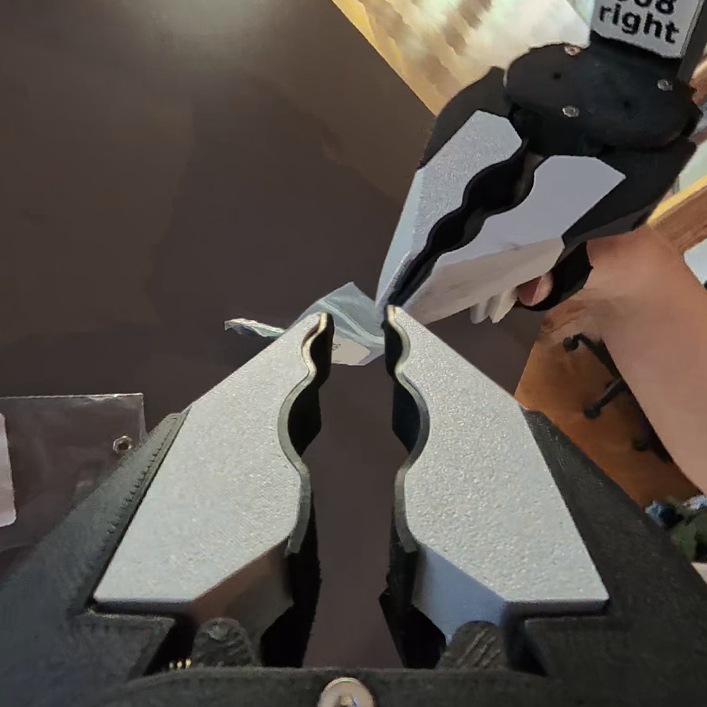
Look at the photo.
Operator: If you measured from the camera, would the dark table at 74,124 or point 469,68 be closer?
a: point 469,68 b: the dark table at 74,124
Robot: b
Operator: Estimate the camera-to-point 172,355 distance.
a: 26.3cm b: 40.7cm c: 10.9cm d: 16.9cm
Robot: d
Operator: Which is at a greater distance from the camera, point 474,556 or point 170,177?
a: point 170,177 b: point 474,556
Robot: a
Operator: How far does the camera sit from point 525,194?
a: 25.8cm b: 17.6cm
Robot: b
